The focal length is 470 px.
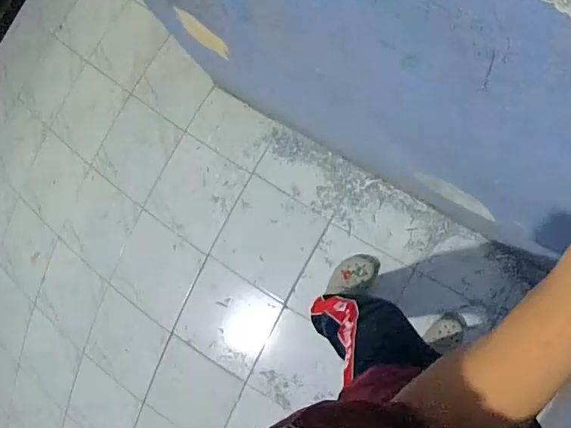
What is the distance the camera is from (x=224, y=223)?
1.569 metres

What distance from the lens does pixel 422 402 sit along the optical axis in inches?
12.49

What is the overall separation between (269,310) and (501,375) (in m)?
1.260

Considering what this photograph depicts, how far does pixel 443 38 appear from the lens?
386mm

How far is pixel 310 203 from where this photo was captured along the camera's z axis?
1505mm

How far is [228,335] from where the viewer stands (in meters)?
1.507

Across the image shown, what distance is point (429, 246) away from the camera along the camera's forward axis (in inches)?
56.09

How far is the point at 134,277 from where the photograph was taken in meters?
1.633

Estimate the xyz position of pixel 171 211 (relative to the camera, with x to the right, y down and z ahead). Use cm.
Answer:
(-41.1, -0.3, 162.2)

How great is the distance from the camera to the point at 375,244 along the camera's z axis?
1.456 meters

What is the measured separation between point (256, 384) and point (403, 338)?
842 mm

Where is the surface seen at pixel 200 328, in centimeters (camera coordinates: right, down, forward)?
(-30.8, 37.4, 154.2)

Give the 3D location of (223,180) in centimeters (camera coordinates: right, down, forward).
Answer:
(-21.4, -10.8, 159.2)

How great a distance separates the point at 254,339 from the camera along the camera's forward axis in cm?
148.9
